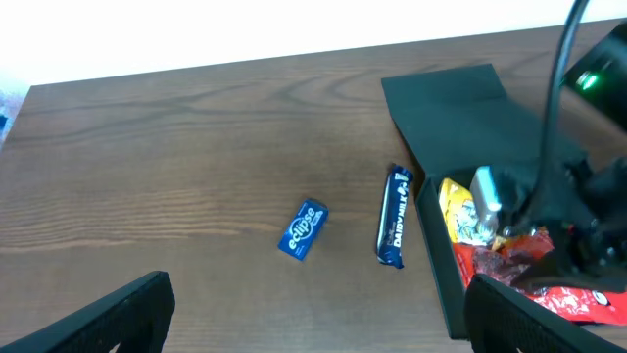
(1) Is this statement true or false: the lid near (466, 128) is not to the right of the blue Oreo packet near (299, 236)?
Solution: false
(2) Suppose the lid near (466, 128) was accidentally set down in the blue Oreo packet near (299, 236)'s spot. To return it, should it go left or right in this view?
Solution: right
